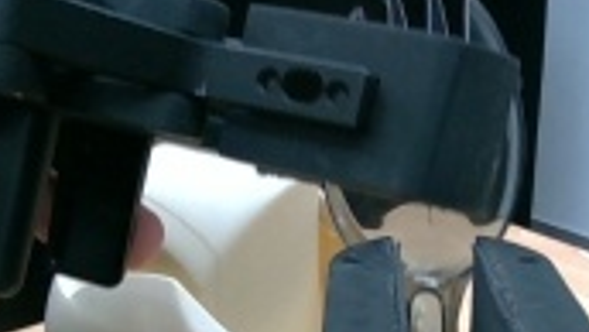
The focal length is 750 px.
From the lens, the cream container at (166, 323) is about 206mm away.
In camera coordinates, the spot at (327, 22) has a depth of 112mm.
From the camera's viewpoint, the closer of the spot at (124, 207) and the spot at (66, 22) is the spot at (66, 22).
